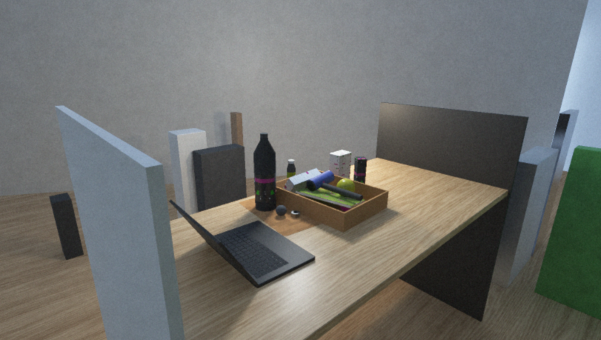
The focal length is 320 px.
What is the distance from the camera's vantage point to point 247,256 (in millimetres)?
974

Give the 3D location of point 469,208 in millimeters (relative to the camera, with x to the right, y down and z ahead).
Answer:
(700, 161, 1356)

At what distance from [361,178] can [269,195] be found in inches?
17.34

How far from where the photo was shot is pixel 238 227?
3.765 feet

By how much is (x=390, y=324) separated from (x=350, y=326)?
0.725ft

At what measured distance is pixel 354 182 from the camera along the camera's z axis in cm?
143.5

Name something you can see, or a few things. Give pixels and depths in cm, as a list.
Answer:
- book (330, 197): 131.8 cm
- laptop (254, 250): 100.6 cm
- box (360, 169): 144.9 cm

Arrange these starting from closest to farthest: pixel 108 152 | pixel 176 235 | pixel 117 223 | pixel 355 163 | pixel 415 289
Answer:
pixel 108 152 < pixel 117 223 < pixel 176 235 < pixel 355 163 < pixel 415 289

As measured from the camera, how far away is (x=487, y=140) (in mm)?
1583

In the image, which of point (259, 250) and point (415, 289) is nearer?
point (259, 250)

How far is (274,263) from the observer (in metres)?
0.944

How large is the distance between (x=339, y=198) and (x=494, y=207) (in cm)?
86.4

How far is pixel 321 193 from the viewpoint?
53.77 inches

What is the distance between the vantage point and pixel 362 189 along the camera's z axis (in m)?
1.415

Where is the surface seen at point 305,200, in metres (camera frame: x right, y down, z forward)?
(0.019, 0.118, 1.247)

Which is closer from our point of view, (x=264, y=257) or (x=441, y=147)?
(x=264, y=257)

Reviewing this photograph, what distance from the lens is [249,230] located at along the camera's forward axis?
1133 millimetres

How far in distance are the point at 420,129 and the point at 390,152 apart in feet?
0.799
